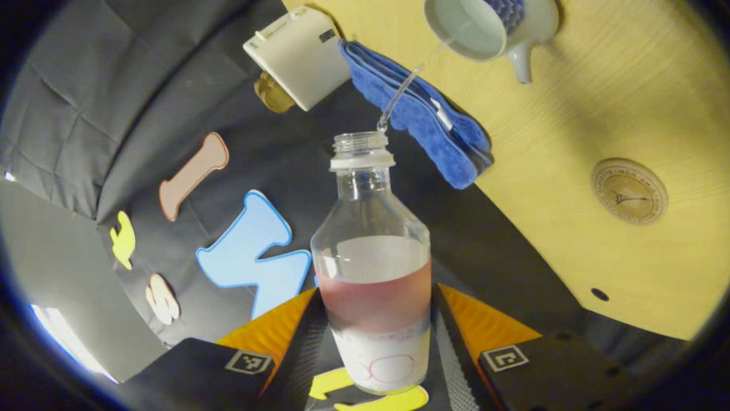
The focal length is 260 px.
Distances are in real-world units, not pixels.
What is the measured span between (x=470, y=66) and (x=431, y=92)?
119mm

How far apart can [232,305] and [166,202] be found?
0.42m

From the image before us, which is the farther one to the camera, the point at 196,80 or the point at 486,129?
the point at 196,80

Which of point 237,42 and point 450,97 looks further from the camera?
point 237,42

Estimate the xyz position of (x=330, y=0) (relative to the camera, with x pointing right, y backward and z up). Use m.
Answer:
(-0.071, -0.331, 0.436)

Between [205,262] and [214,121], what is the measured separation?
1.489 feet

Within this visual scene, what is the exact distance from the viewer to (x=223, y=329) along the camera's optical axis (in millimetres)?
583

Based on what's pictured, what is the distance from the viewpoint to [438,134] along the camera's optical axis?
0.43 meters

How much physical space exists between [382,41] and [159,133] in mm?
802

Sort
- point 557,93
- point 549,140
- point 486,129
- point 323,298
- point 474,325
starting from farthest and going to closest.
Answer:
point 486,129 → point 549,140 → point 557,93 → point 323,298 → point 474,325

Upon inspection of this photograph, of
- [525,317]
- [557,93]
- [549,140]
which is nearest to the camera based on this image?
[557,93]

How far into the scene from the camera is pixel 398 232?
4.38 inches

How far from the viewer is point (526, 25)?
94 millimetres

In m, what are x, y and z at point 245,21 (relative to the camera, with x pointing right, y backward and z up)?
(-0.406, -0.560, 0.664)

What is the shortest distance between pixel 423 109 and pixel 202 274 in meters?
0.73

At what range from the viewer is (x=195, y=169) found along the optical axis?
0.62 m

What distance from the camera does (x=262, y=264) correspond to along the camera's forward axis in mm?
552

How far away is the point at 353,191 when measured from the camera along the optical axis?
0.381ft

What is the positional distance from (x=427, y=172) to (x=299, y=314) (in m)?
0.46

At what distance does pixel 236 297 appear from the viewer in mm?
570

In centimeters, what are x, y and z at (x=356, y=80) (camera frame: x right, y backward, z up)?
(-2.0, -49.8, 30.9)

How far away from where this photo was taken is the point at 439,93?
14.49 inches

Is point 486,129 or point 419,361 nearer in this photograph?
point 419,361
